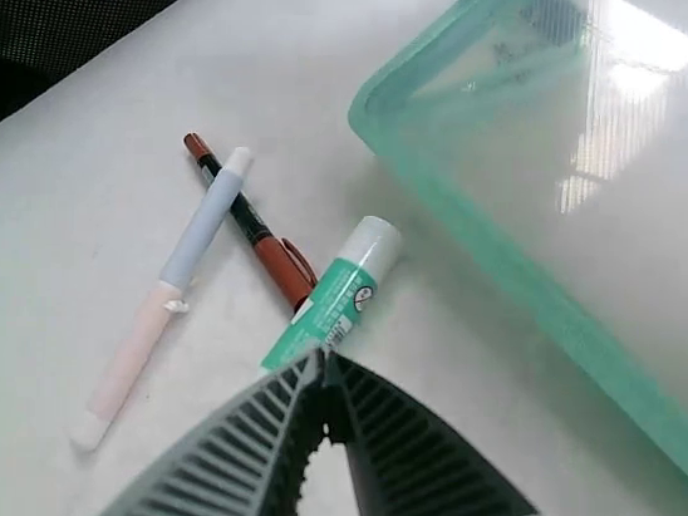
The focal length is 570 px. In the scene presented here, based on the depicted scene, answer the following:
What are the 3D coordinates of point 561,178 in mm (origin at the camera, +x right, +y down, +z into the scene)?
(79, -29, 207)

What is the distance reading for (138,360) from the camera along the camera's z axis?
0.219 m

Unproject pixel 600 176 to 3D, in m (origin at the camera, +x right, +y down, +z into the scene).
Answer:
(0.091, -0.029, 0.203)

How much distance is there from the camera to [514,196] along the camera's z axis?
209 mm

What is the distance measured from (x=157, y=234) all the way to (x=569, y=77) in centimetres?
18.6

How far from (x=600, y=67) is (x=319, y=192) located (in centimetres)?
12.2

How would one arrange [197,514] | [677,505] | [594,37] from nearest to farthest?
[197,514] → [677,505] → [594,37]

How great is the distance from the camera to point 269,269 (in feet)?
0.727

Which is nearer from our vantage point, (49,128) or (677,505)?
(677,505)

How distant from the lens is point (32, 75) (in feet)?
1.174

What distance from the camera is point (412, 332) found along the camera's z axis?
0.197m

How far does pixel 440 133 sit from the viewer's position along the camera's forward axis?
232 millimetres

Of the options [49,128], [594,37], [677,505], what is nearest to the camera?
[677,505]

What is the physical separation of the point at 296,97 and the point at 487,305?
0.455 feet

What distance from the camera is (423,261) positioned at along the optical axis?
208 millimetres

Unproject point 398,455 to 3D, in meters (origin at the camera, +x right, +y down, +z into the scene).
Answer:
(0.010, 0.036, 0.104)

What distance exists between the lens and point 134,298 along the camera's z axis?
24.4 cm

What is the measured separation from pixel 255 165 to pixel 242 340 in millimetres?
85

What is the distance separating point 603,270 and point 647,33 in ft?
0.347

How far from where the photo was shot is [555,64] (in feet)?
0.757

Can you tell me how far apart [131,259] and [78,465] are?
0.284ft

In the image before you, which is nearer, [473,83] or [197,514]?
[197,514]

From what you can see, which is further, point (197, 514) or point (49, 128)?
point (49, 128)
